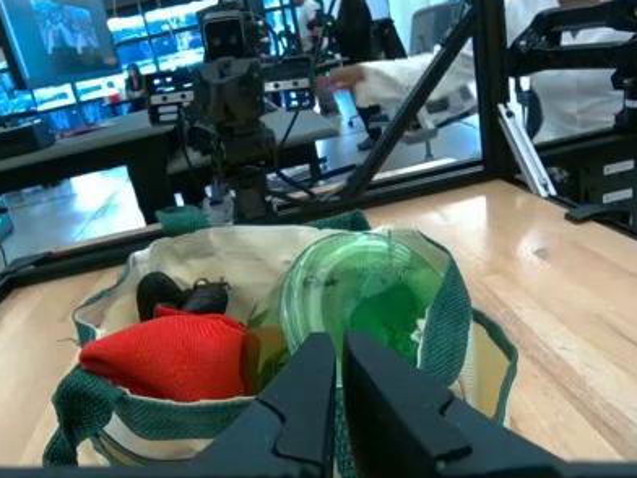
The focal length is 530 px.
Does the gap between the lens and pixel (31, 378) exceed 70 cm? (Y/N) N
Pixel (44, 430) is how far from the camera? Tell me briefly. It's 39.1 cm away.
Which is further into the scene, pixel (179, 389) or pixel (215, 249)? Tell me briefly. It's pixel (215, 249).
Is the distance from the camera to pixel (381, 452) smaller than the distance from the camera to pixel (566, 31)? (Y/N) Y
